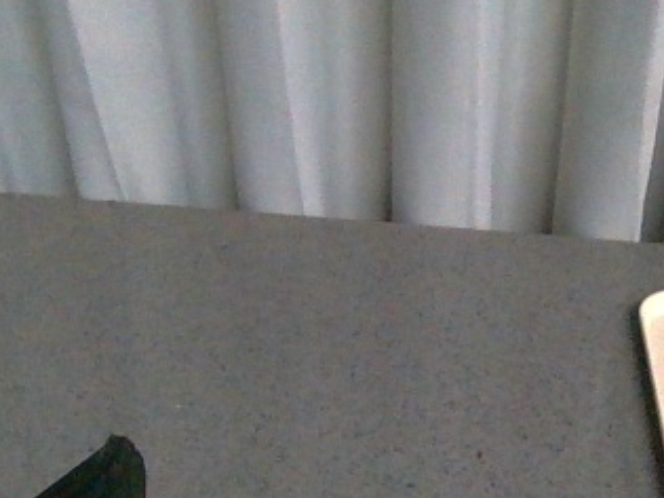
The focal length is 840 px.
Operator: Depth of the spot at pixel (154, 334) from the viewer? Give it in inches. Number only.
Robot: 21.8
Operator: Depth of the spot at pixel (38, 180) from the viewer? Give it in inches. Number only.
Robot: 30.1
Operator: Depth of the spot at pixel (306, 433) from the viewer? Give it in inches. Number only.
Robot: 18.1
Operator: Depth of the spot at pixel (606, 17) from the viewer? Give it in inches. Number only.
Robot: 22.2
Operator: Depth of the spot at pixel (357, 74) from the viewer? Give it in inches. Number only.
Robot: 26.1
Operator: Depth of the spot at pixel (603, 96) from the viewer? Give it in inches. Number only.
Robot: 23.3
